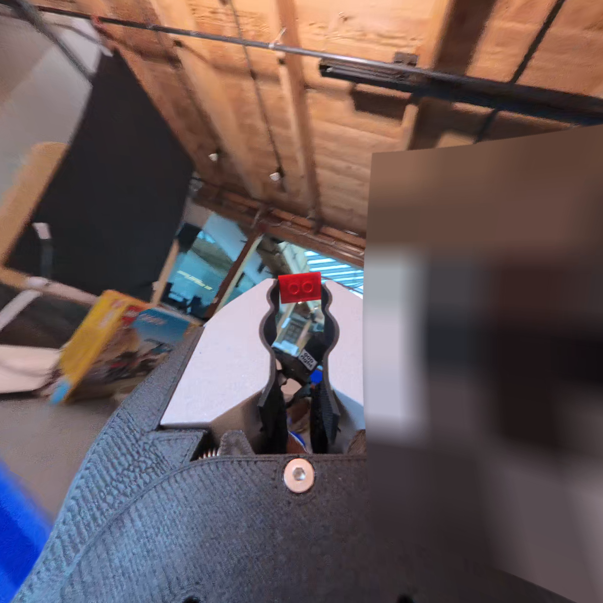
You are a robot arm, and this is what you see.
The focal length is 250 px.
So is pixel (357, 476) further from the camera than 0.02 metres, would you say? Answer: Yes
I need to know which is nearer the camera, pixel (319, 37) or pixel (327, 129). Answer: pixel (319, 37)
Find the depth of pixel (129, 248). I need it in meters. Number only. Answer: 0.55
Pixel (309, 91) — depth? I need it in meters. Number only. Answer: 2.75
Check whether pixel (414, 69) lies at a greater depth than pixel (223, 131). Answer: No
